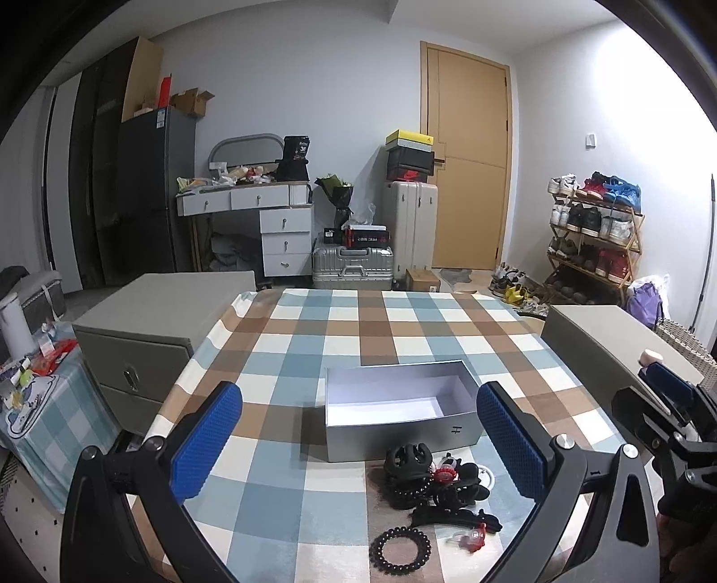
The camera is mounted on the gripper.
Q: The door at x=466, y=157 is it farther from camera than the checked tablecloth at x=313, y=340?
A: yep
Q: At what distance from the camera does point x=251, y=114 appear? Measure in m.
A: It's about 1.682 m away.
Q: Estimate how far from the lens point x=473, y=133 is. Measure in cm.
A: Looks like 191.5 cm.
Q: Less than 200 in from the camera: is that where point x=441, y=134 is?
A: yep
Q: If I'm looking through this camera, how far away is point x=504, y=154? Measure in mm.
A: 2003 mm or so.
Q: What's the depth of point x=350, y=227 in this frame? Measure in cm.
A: Roughly 154.0 cm.
